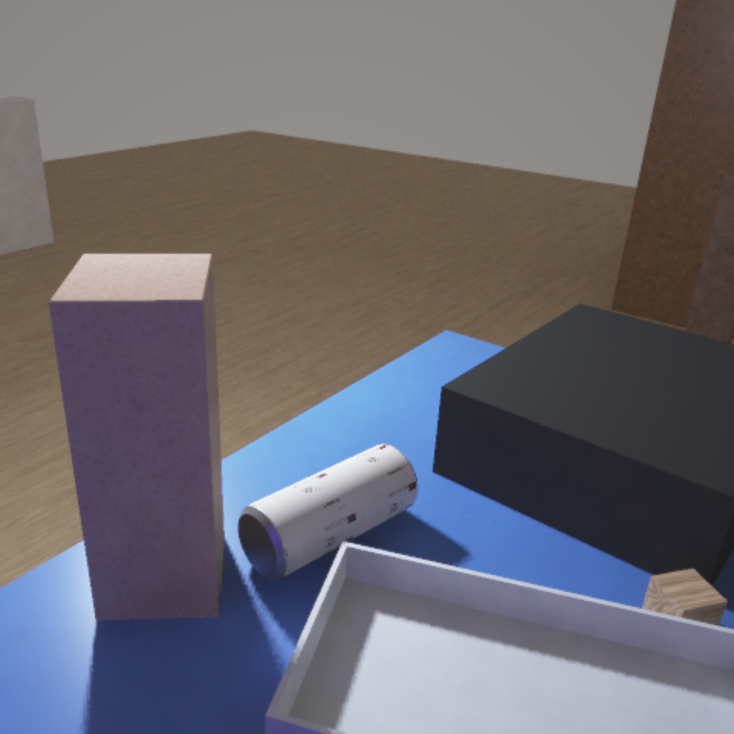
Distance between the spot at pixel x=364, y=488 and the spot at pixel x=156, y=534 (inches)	6.1 in
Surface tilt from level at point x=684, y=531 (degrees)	90°
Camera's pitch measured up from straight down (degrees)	64°
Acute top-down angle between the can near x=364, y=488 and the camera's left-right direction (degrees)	44°
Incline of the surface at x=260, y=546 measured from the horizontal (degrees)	90°
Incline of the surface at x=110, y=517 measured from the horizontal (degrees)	90°
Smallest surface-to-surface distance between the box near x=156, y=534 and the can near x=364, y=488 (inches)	0.4 in
